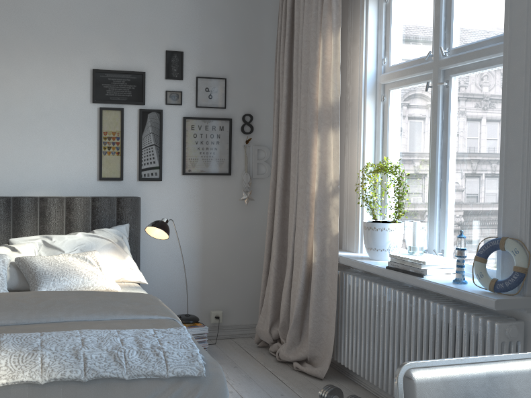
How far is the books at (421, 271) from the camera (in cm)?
291.2
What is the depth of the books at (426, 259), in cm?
289.6
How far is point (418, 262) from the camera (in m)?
2.890
